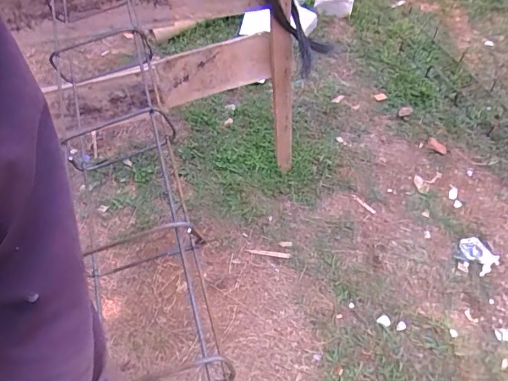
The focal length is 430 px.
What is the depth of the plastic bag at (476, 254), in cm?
144.1
